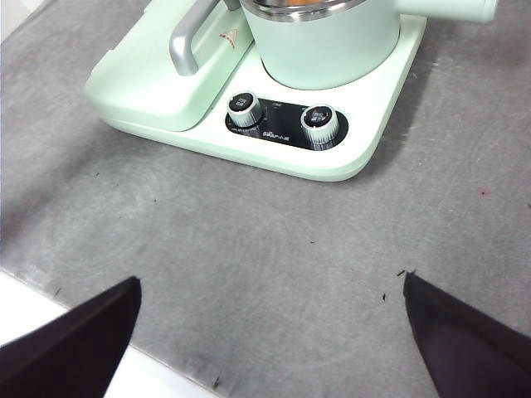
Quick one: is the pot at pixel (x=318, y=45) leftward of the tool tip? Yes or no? no
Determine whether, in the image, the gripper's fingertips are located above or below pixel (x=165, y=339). above
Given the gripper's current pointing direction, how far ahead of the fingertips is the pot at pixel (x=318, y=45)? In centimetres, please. 26.3
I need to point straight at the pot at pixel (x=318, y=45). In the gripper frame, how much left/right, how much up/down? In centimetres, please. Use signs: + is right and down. 4.1, -7.8
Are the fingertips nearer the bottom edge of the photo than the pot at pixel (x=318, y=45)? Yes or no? yes
